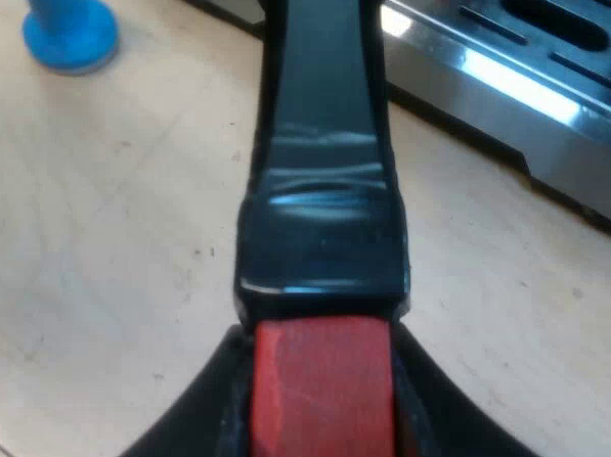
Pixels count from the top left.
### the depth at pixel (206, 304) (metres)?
0.302

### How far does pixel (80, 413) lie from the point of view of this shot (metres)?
0.278

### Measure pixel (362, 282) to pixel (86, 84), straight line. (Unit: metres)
0.306

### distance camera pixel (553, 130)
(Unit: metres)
0.293

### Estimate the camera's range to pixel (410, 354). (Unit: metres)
0.095

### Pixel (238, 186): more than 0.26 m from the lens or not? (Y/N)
Y

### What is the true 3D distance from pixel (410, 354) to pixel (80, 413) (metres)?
0.225

